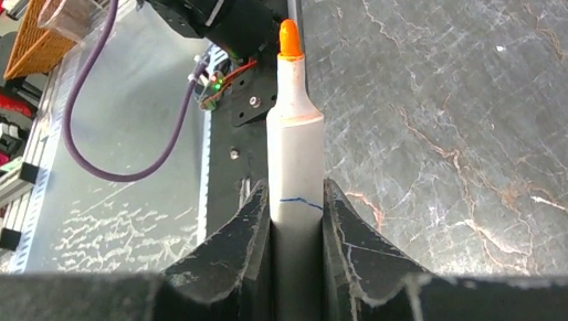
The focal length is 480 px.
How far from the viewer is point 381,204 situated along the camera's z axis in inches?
13.00

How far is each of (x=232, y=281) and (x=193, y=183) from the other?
0.41 meters

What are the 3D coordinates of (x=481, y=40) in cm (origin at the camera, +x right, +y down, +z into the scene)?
(14.0, -8.5, 32.7)

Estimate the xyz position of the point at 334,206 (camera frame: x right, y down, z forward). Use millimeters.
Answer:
(12, 11, 115)

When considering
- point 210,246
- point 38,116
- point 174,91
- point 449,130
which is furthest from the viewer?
point 38,116

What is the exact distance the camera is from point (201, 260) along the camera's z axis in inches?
3.37

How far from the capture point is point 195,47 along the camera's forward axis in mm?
587

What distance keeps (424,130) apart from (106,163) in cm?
43.1

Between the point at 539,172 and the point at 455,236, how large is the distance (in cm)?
6.1

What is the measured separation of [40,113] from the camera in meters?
0.86

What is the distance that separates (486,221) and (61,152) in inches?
25.00

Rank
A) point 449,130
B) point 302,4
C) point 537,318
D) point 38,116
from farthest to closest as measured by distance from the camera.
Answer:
point 38,116, point 302,4, point 449,130, point 537,318

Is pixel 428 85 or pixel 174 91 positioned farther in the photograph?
pixel 174 91

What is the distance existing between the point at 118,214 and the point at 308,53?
0.28 m

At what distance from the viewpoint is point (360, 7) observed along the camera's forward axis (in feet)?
1.39

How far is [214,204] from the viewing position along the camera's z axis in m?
0.44

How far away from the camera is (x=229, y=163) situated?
0.45 metres

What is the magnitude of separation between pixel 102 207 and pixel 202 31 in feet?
0.88

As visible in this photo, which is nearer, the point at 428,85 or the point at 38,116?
the point at 428,85

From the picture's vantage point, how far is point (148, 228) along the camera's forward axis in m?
0.50

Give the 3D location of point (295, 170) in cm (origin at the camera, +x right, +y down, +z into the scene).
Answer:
(0.3, 0.2, 10.6)

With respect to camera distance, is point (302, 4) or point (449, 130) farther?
point (302, 4)

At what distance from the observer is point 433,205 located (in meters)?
0.30
